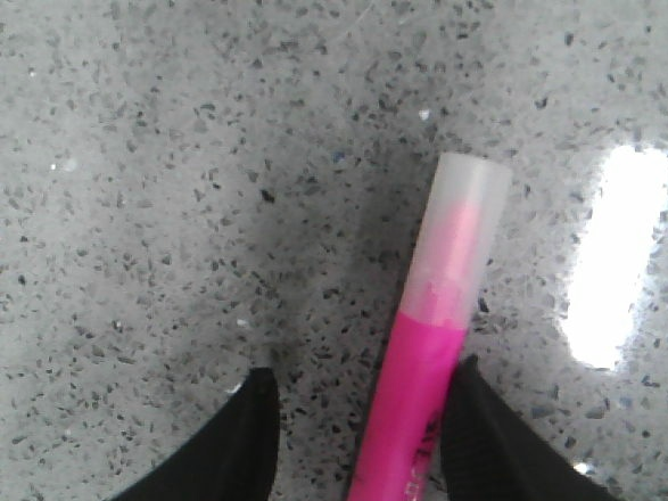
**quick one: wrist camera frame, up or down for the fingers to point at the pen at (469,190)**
up

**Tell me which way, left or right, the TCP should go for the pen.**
right

